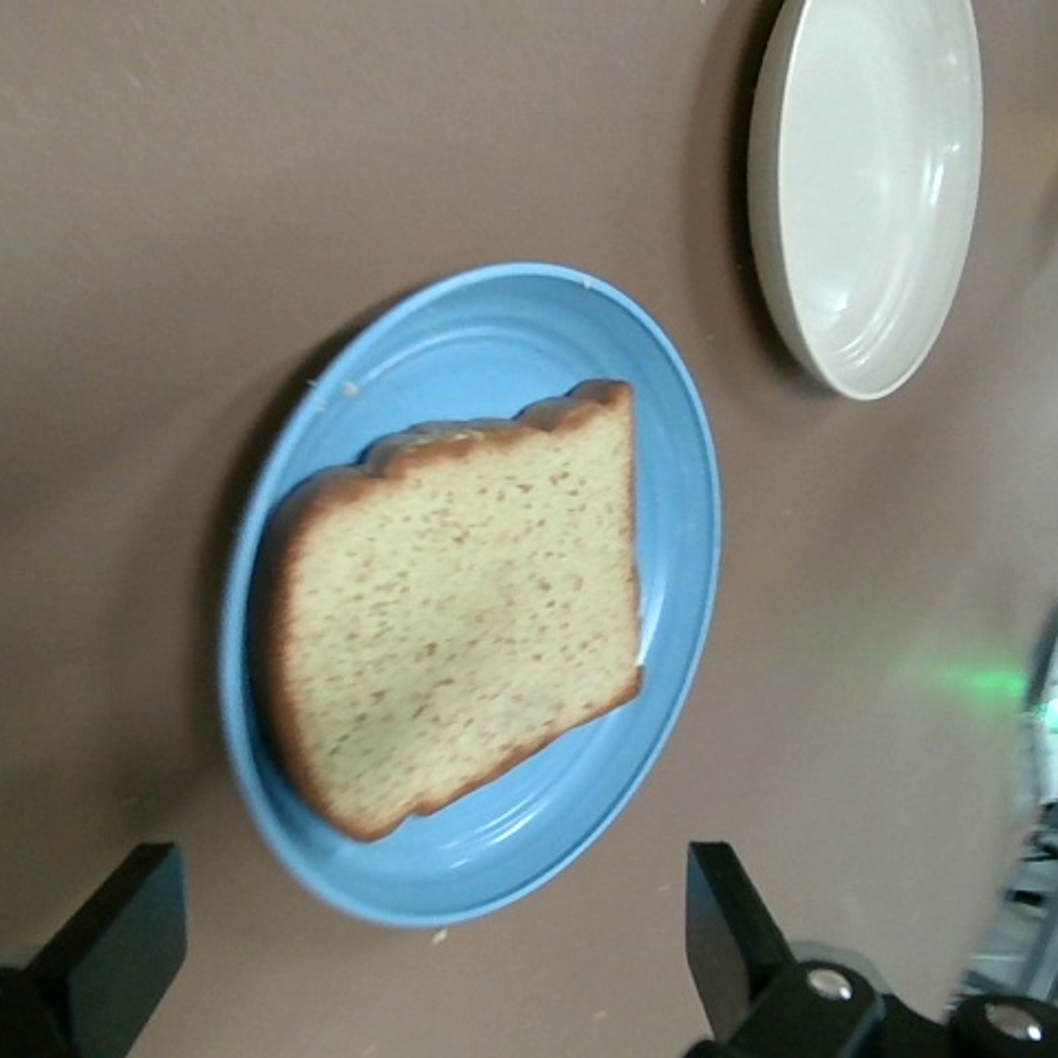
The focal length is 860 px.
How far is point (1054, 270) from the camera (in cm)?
63.1
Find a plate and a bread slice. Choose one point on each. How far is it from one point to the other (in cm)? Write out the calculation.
Plate: at (497, 340), depth ≈ 26.3 cm
Bread slice: at (448, 585), depth ≈ 24.6 cm
Gap in the image plane ≈ 7.6 cm
Depth gap = 26.3 − 24.6 = 1.7 cm
Total distance = √(gap in the image plane² + depth gap²) = √(7.6² + 1.7²) = 7.8 cm
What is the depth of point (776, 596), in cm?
42.3
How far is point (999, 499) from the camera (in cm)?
63.9
